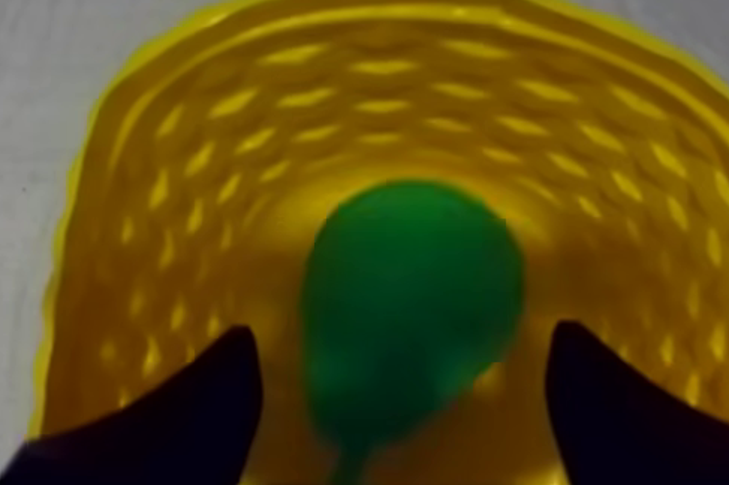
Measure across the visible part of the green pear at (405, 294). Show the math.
Actual size ≈ 9.7 cm
Opposite edges: (305, 386), (495, 214)
Apparent size = sqrt((495 - 305)^2 + (386 - 214)^2) = 256 px
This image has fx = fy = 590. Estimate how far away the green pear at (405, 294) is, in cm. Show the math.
Depth = focal length * actual size / apparent size = 590 * 9.7 / 256 = 22.4 cm
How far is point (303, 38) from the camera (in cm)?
14.4
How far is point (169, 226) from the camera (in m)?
0.152
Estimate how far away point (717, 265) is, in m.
0.163
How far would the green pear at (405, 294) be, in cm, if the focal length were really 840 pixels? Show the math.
Depth = focal length * actual size / apparent size = 840 * 9.7 / 256 = 31.8 cm
